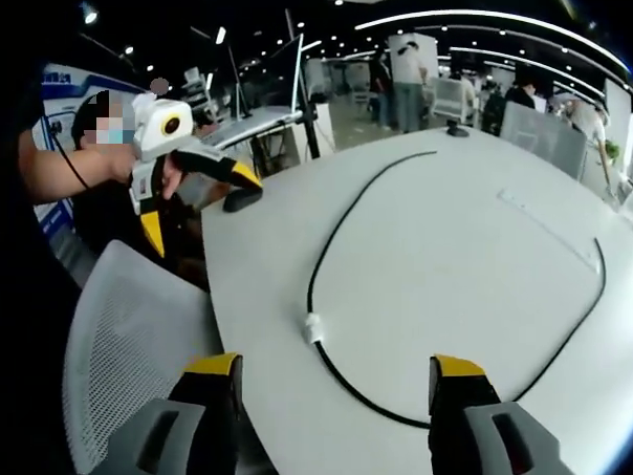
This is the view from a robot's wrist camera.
Between pixel [397, 338] and pixel [242, 272], what's closest to the camera?

pixel [397, 338]

Can you tell me whether pixel [415, 365] or pixel [287, 210] is closer to the camera?

pixel [415, 365]

What depth would a depth sensor at the camera report for pixel [399, 420] (cm)? Leave out the unit.

13.8

What's the depth to pixel [274, 282] (cm)? Leave out the unit.

30.0

How far into the scene is pixel [303, 424], counting from the camera (cm)? Leave out the unit.

15.4

How much is the distance from pixel [242, 272] to pixel [399, 420] (cm)? Leave out the unit.

29.0

Distance, pixel [415, 365] to pixel [397, 338] (cm)? Leave out the unit.

3.7

